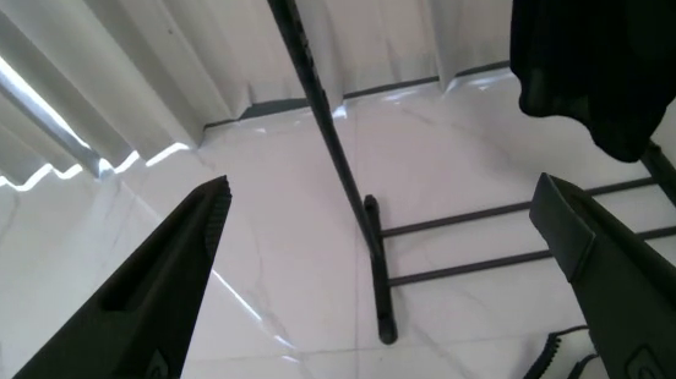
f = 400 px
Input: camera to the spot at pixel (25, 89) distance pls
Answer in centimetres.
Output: About 127.2 cm from the camera.
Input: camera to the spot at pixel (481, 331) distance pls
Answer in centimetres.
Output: About 81.2 cm from the camera.
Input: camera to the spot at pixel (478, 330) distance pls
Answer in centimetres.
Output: About 81.4 cm from the camera.
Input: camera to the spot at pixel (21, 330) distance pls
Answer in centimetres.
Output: About 113.8 cm from the camera.
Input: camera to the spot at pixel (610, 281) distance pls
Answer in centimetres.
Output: About 15.9 cm from the camera.
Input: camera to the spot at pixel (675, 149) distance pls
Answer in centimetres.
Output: About 97.7 cm from the camera.
